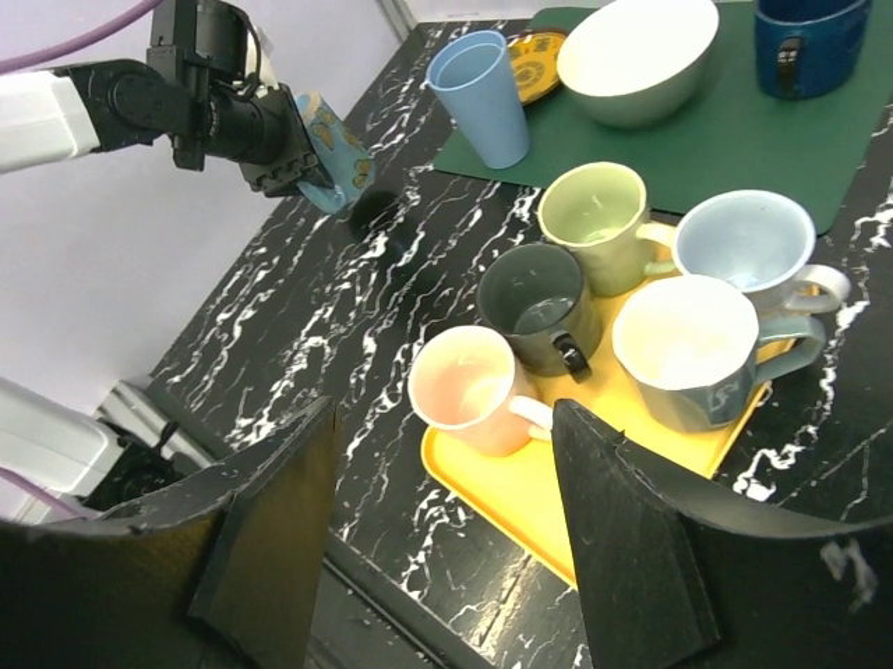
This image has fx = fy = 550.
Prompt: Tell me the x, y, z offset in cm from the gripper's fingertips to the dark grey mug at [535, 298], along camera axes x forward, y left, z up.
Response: (34.7, -7.7, 5.7)

